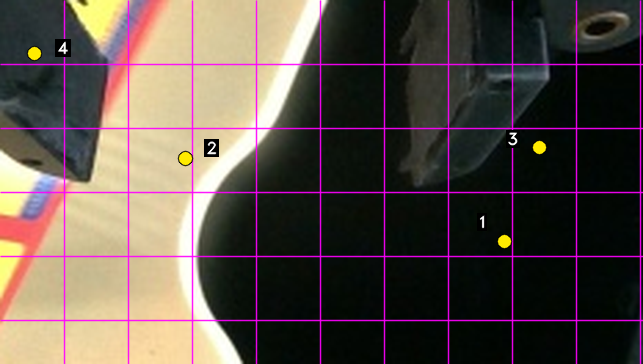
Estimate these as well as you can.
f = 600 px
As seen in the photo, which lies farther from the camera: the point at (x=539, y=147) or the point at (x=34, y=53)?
The point at (x=539, y=147).

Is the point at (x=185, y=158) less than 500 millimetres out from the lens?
Yes.

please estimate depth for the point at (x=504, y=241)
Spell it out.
Eight hundred forty-five millimetres.

